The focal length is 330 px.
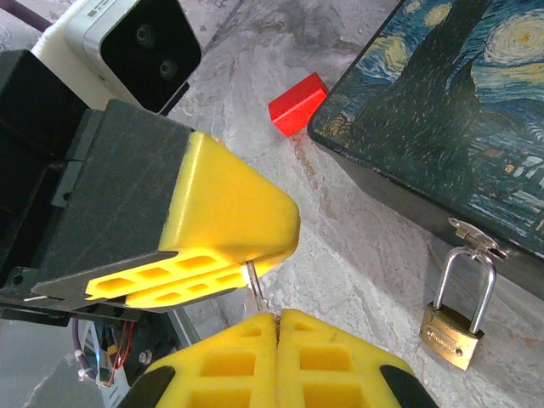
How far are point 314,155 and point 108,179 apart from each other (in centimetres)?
25.7

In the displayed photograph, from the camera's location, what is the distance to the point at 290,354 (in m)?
0.068

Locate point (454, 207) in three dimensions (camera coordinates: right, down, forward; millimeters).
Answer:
(79, 2, 144)

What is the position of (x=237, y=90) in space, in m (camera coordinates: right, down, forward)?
(-0.050, -0.157, 0.462)

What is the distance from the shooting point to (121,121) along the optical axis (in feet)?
0.294

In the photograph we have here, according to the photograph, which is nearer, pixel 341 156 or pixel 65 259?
pixel 65 259

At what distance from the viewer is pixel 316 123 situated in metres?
0.216

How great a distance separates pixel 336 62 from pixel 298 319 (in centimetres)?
34.0

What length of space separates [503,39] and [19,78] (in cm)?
20.5

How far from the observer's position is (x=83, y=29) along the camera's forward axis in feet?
0.376

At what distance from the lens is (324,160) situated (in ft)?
1.034

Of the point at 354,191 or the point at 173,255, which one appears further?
the point at 354,191

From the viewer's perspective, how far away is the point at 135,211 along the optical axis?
0.080m

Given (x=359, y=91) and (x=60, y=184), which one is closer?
(x=60, y=184)

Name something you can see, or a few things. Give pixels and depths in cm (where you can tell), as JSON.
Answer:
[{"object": "starry night", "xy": [476, 110], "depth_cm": 15.7}, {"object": "small red block", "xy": [297, 103], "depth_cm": 32.7}, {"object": "silver hasp", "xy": [474, 233], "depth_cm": 14.2}, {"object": "silver metal shackle", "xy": [485, 297], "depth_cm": 16.4}, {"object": "thin silver key", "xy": [254, 293]}]

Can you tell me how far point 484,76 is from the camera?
16.1 centimetres

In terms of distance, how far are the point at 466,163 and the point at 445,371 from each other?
0.125 m

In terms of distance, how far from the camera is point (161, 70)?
5.24 inches
